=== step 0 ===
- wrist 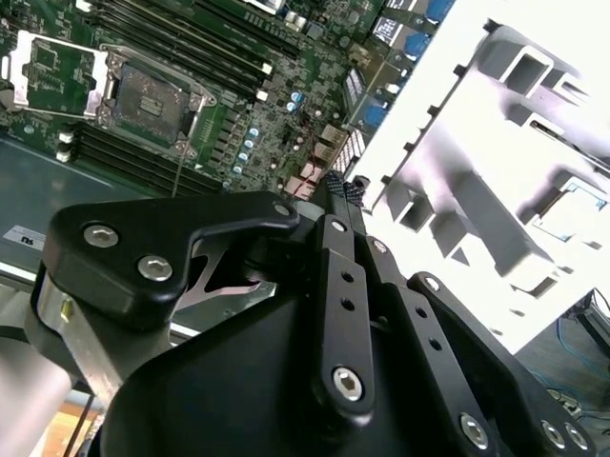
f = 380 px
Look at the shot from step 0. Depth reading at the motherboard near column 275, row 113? Roughly 335 mm.
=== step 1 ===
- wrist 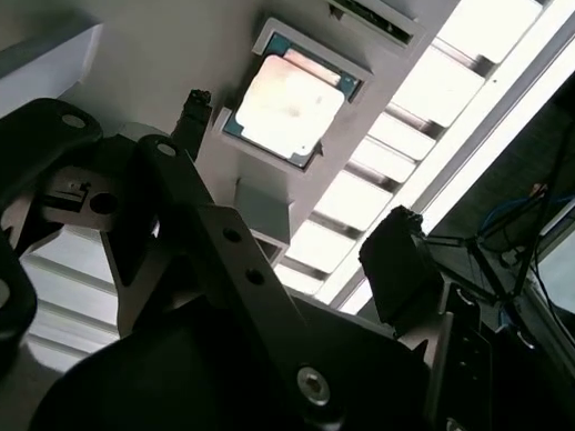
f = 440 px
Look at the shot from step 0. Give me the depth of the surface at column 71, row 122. Around 345 mm.
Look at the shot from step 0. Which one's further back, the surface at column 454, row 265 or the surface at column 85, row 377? The surface at column 454, row 265, it's more distant.
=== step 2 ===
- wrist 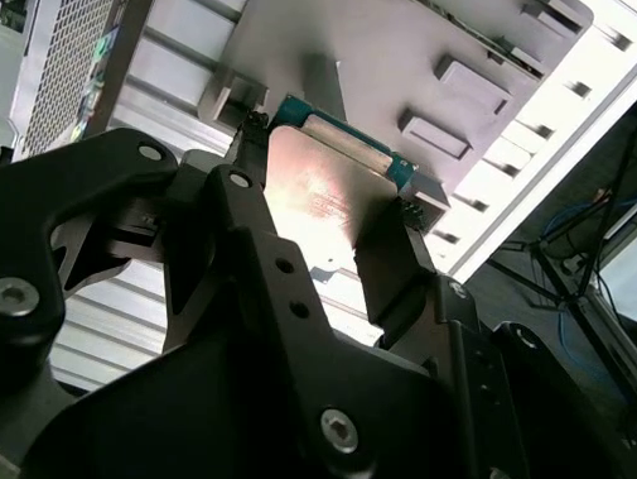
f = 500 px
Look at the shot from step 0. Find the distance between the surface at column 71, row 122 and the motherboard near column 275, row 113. Straight line: 189 mm.
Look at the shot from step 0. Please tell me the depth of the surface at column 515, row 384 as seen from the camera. I'd estimate 86 mm.
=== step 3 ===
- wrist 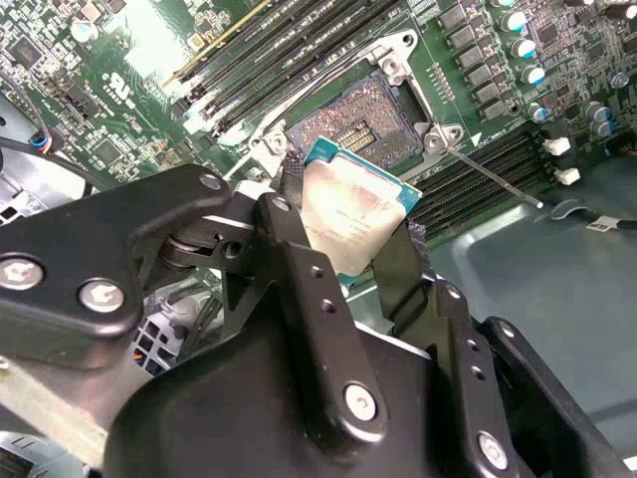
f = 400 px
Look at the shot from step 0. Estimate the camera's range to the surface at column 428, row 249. The depth is 432 mm.
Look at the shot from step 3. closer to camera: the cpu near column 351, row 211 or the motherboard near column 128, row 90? The cpu sits closer.
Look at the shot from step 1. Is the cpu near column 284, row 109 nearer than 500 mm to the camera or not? Yes.
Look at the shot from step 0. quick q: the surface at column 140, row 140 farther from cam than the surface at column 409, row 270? No.
